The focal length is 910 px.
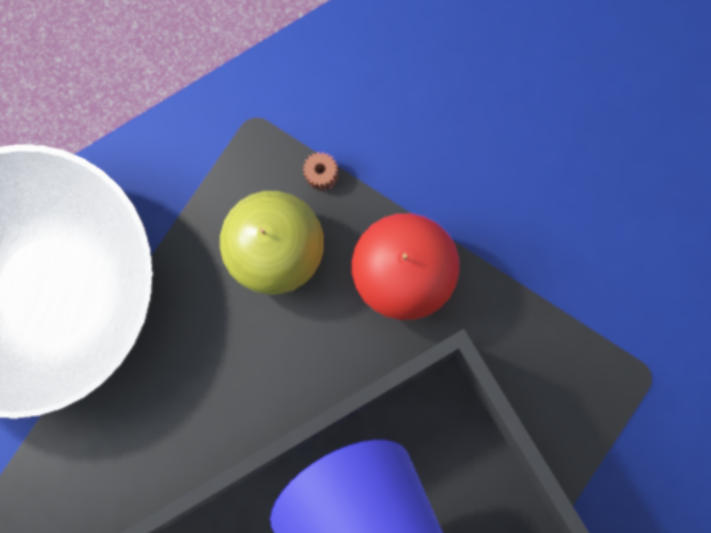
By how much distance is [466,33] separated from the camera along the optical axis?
0.655 meters

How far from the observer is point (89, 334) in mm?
631

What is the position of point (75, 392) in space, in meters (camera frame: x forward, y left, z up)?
(0.583, 0.180, -0.081)

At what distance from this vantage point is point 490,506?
596 millimetres

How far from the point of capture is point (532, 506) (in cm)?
59.5

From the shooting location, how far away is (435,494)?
0.600 m

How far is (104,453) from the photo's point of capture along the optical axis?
0.622 m

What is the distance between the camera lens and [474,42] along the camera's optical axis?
653 millimetres

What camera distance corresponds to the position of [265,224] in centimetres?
57.6

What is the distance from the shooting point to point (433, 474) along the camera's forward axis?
602 millimetres
